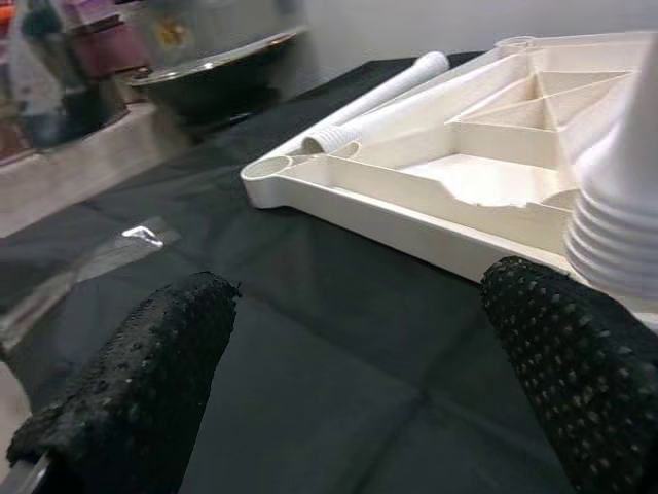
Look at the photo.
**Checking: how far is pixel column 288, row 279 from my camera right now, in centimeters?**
Approx. 28.8 cm

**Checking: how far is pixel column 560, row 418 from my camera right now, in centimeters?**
Approx. 7.1 cm

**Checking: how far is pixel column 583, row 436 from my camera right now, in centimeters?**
Approx. 6.5 cm

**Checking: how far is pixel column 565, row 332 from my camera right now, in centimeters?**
Approx. 7.0 cm

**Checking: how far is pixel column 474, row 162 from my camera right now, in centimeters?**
Approx. 36.1 cm

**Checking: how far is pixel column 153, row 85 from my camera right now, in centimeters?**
Approx. 83.5 cm

